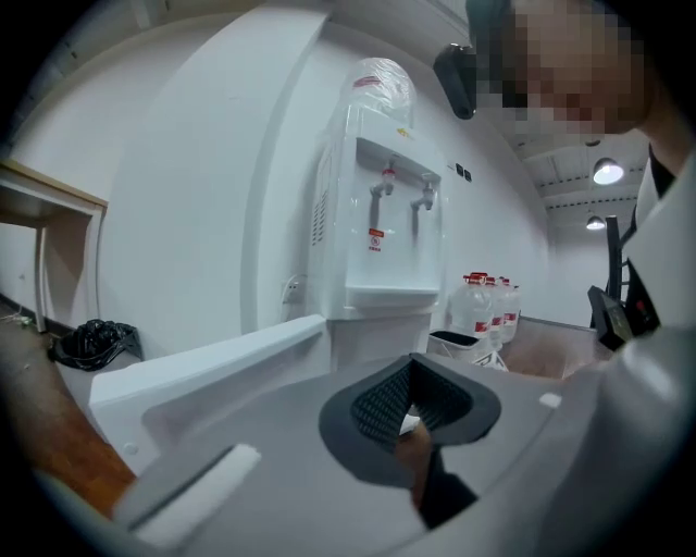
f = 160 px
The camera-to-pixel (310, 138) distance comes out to 613 millimetres.
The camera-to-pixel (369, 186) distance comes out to 317 millimetres.
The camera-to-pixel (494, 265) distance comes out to 1274 millimetres.
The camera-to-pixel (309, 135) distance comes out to 610 millimetres.
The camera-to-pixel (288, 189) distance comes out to 598 millimetres.
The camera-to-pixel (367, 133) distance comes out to 273 millimetres.
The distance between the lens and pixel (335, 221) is 269 millimetres.
